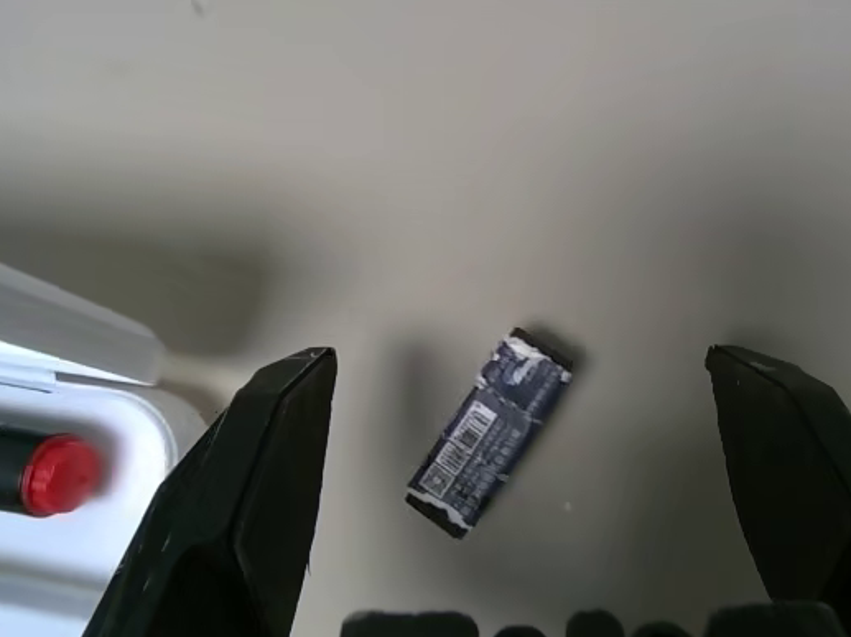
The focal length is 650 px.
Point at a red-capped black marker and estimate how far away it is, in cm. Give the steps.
Location: (13, 469)
Endpoints: (16, 511), (30, 432)
Apparent size = √((30 − 16)² + (511 − 432)²) = 80 px
Real size ≈ 1.7 cm
Depth = focal length × real size / apparent size = 650 × 1.7 / 80 = 13.8 cm
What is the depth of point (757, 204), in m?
0.14
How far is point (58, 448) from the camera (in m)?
0.14
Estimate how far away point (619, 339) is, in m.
0.14
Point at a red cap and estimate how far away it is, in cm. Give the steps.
Location: (61, 474)
Endpoints: (60, 435), (60, 512)
Apparent size = 512 − 435 = 77 px
Real size ≈ 1.6 cm
Depth = focal length × real size / apparent size = 650 × 1.6 / 77 = 13.5 cm
